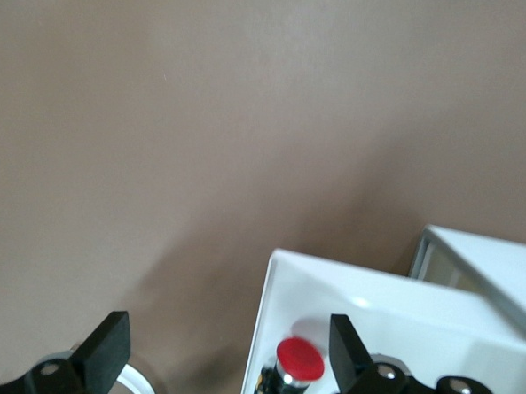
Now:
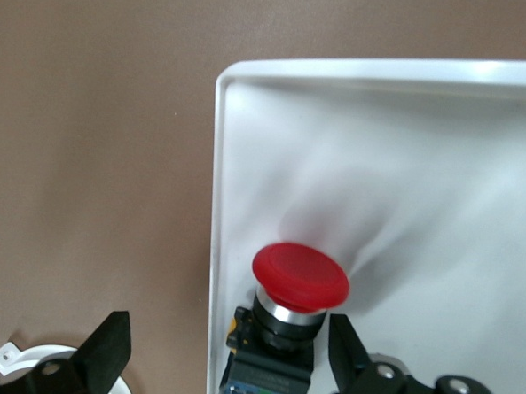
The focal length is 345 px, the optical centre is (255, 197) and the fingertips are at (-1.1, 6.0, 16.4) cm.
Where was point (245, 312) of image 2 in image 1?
[266, 371]
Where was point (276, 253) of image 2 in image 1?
[289, 344]
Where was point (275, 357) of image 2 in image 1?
out of view
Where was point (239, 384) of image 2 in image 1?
out of view
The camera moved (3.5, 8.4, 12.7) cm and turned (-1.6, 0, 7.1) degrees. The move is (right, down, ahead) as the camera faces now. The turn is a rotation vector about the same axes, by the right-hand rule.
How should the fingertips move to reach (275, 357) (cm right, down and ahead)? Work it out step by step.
Match in image 1: out of view, so can't triangulate
Estimated depth ≈ 14.5 cm
Right of the camera = (x - centre x) × depth / focal length = (275 - 255) × 14.5 / 345 = 0.8 cm
Down from the camera = (y - centre y) × depth / focal length = (357 - 197) × 14.5 / 345 = 6.7 cm
From the fingertips = (right, down, depth) - fingertips = (0.8, 6.7, 14.5) - (-1.1, 6.0, 16.4) = (1.9, 0.7, -1.9) cm
Between the fingers? yes
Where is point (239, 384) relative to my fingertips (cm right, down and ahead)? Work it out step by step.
Match in image 1: out of view, so can't triangulate
Estimated depth ≈ 14.5 cm
Right of the camera = (x - centre x) × depth / focal length = (239 - 255) × 14.5 / 345 = -0.7 cm
Down from the camera = (y - centre y) × depth / focal length = (384 - 197) × 14.5 / 345 = 7.9 cm
From the fingertips = (right, down, depth) - fingertips = (-0.7, 7.9, 14.5) - (-1.1, 6.0, 16.4) = (0.4, 1.9, -1.9) cm
Between the fingers? maybe
